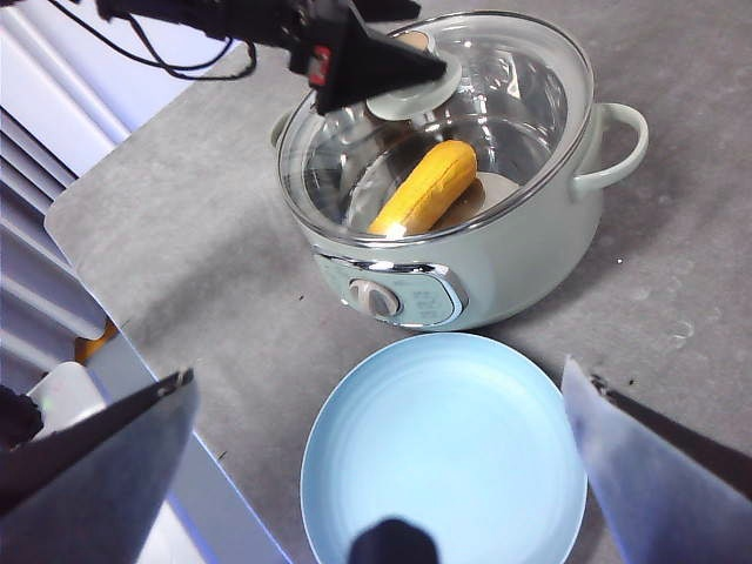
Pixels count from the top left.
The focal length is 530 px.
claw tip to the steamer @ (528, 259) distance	0.255 metres
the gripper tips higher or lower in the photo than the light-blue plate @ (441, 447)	higher
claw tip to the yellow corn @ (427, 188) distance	0.314 metres
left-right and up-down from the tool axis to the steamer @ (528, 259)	right: 0.099 metres / down: 0.046 metres
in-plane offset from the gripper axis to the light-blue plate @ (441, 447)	right: 0.042 metres / down: 0.184 metres
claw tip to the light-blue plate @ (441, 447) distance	0.279 metres
